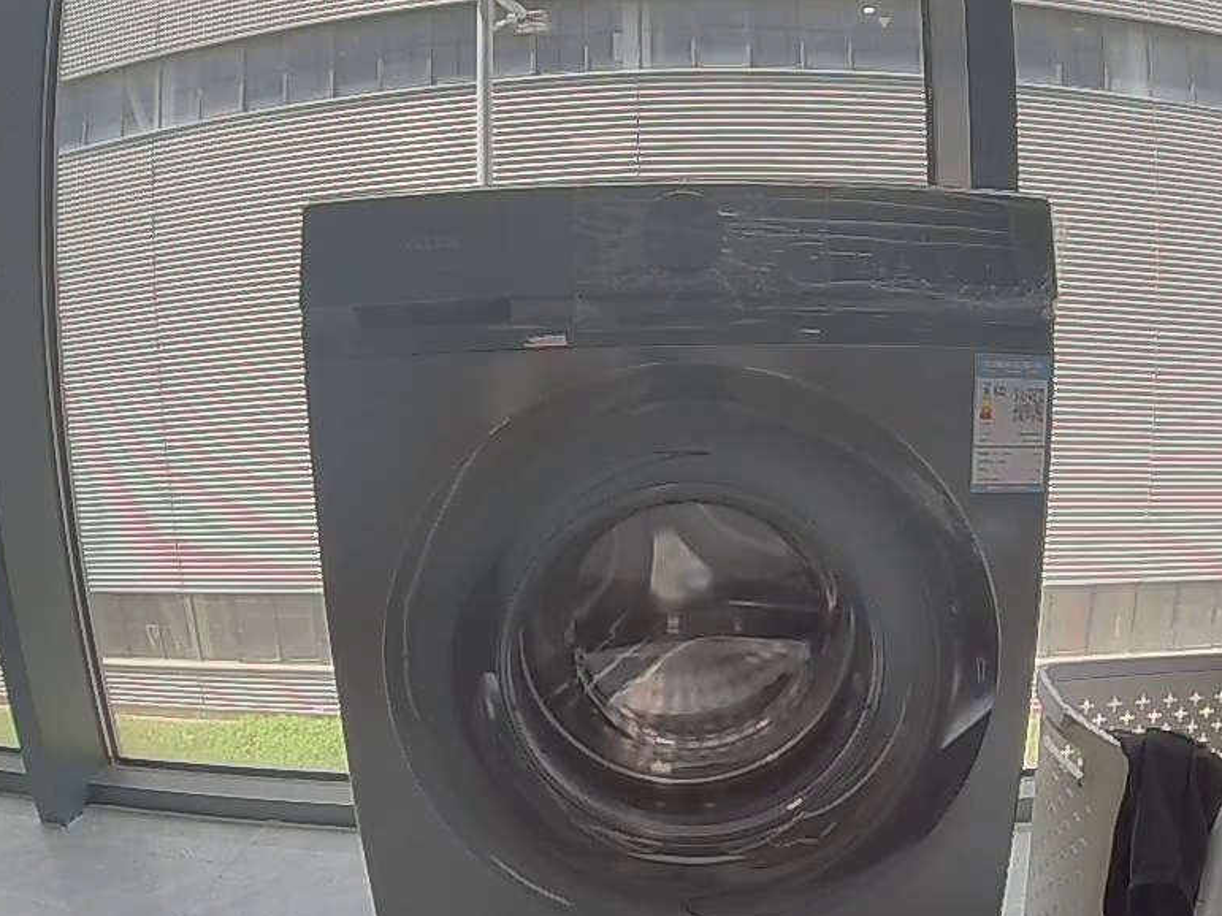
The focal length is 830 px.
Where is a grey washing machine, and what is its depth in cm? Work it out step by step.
Position in the image: (685, 480)
Endpoints: (330, 629), (1034, 629)
Size in pixels = 1034 − 330 = 704 px
Real size ≈ 58.6 cm
Distance from the camera = focal length × real size / size in pixels = 830 × 58.6 / 704 = 69.1 cm
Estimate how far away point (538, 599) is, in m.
0.65
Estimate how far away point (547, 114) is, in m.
1.10
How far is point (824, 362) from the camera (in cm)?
61.1
